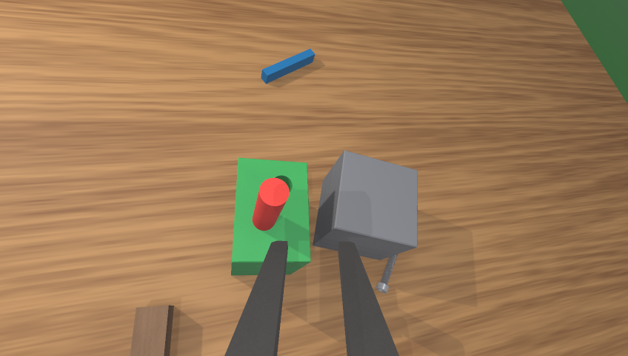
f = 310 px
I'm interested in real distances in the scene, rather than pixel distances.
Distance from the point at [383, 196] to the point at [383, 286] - 7.7 cm
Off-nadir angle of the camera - 27°
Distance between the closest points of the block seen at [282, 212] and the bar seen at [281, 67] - 11.5 cm
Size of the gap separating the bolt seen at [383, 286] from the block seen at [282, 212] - 6.9 cm
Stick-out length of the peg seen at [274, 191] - 4.6 cm
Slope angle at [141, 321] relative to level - 0°
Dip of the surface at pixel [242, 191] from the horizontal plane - 0°
